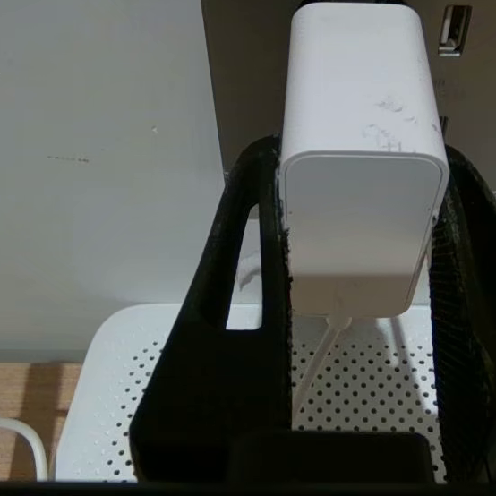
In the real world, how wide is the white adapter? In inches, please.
The white adapter: about 1.1 inches.

